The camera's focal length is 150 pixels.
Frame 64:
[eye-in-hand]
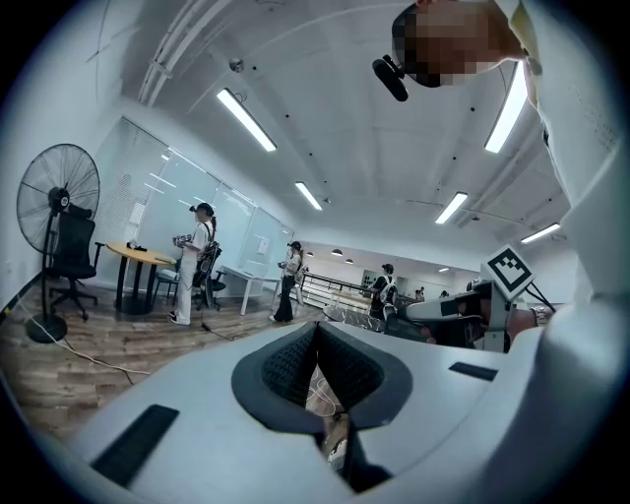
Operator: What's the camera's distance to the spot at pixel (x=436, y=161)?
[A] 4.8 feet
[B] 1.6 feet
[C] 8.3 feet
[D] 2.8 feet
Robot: [C]
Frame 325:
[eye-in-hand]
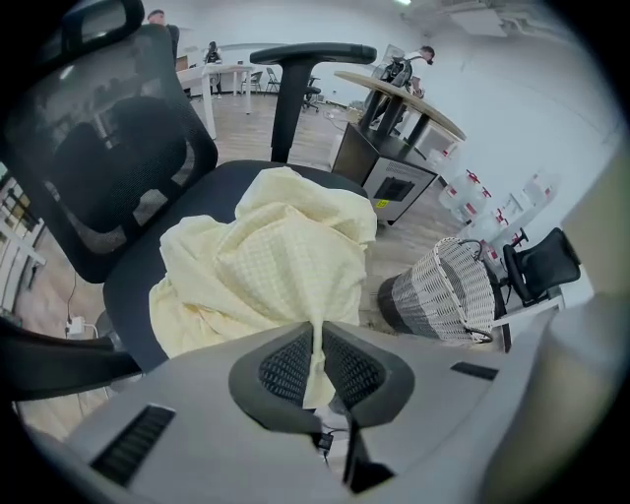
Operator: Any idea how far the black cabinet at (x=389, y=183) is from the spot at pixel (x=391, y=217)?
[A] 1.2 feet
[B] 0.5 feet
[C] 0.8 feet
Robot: [A]
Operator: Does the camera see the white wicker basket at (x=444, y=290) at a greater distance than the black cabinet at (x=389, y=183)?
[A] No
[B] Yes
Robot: [A]
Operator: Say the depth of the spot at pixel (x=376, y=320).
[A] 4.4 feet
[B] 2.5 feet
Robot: [B]
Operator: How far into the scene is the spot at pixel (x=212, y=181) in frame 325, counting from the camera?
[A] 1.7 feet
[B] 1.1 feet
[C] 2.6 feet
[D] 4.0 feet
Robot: [B]
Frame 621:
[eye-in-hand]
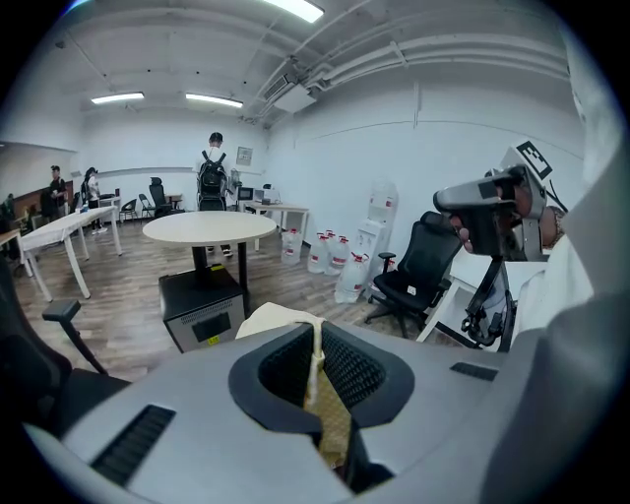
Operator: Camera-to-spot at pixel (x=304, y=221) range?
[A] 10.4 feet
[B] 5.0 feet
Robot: [A]
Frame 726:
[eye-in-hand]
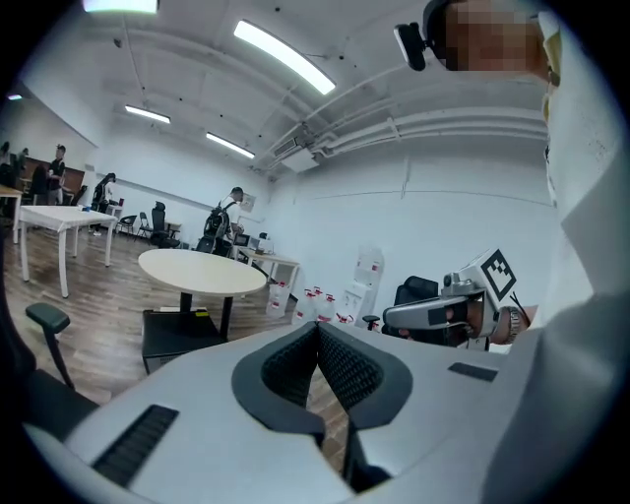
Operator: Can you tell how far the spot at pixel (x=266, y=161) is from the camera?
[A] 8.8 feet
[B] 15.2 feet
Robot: [B]
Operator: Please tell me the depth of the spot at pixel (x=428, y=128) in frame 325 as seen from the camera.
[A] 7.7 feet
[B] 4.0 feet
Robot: [A]
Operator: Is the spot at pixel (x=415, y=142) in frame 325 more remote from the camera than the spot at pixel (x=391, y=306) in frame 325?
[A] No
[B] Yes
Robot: [B]
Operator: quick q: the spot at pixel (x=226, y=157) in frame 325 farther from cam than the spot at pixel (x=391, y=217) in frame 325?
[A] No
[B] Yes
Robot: [B]
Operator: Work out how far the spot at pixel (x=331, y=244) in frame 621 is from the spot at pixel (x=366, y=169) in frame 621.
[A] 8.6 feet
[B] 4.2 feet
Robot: [B]
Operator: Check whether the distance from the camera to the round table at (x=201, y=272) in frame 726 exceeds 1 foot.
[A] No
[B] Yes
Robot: [B]
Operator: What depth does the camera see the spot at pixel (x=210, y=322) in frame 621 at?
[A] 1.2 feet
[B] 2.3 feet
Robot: [B]
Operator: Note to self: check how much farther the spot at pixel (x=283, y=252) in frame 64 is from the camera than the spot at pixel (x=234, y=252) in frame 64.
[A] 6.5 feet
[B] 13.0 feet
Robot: [A]
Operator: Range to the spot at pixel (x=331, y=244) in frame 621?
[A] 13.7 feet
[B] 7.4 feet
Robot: [B]
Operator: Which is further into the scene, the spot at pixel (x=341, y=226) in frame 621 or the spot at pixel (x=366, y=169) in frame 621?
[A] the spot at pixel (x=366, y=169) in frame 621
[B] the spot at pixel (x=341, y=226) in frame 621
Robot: [B]
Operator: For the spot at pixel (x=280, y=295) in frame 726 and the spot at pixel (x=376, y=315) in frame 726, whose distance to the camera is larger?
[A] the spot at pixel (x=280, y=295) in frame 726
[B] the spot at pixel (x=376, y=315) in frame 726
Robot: [A]
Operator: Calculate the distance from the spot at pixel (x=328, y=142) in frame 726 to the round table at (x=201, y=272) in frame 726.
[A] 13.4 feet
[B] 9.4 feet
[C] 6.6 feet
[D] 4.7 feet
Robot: [B]
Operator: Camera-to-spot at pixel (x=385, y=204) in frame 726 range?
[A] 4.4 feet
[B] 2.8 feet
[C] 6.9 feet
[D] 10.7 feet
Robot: [C]
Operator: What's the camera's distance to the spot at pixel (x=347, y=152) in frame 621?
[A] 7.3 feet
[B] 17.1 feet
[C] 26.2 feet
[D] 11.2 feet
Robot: [A]
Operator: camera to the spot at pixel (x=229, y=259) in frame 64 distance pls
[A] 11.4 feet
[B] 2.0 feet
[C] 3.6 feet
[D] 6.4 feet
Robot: [A]
